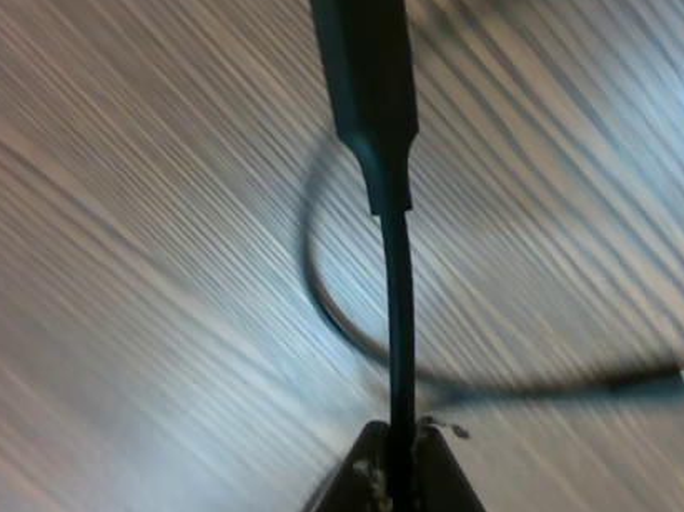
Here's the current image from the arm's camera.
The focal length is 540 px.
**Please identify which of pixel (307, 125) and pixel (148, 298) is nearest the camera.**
pixel (307, 125)

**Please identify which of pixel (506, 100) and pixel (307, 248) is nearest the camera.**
pixel (506, 100)

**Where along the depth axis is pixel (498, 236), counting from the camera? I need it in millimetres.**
roughly 181 mm

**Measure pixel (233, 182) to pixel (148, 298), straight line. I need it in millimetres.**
roughly 75 mm

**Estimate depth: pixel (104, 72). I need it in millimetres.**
roughly 205 mm

